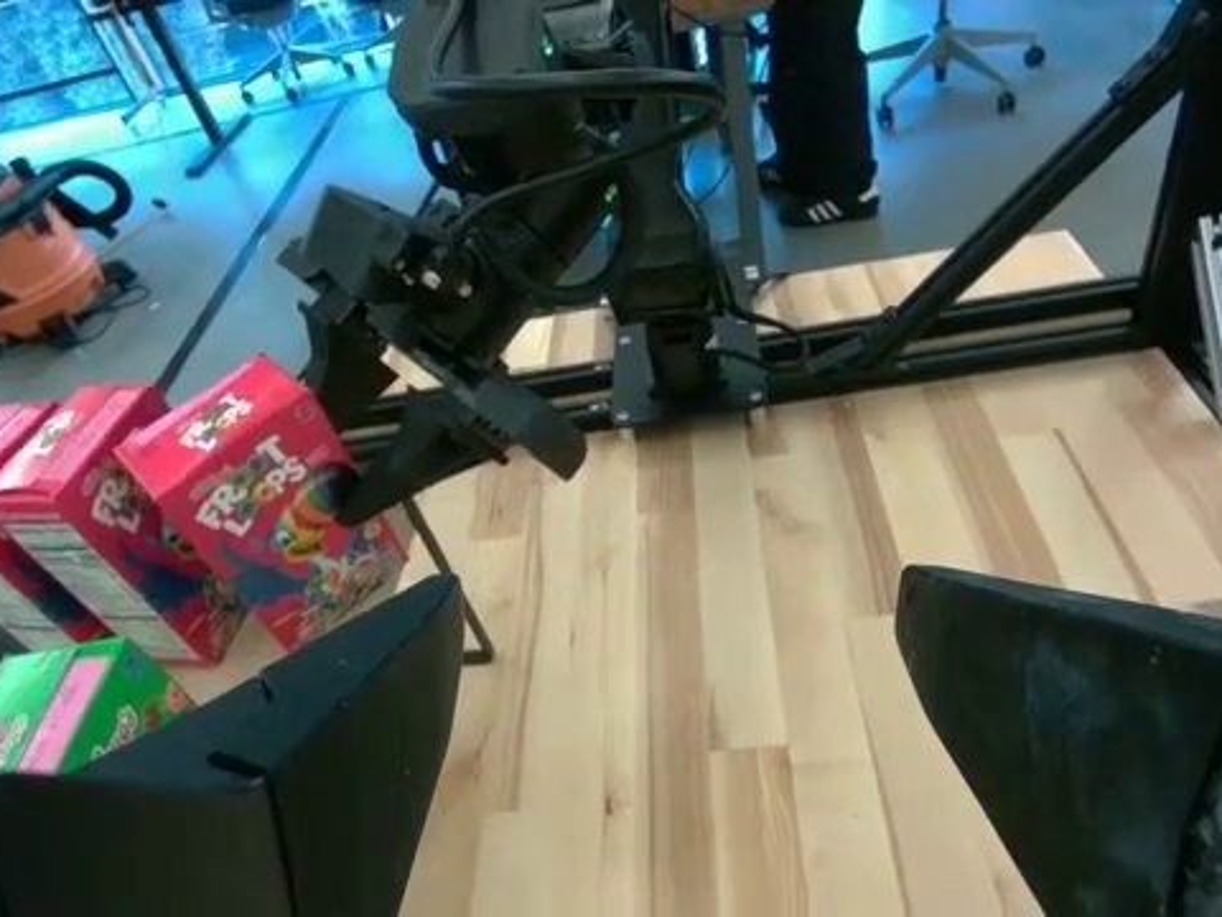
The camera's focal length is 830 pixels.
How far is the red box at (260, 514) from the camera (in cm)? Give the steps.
True size ≈ 7.8 cm
Opposite edges: (204, 559), (345, 449)
Apparent size = sqrt((345 - 204)^2 + (559 - 449)^2) = 179 px
Depth = focal length * true size / apparent size = 830 * 7.8 / 179 = 36.2 cm
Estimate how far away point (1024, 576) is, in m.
0.516
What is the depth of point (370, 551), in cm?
42.2
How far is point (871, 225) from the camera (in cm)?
246.5
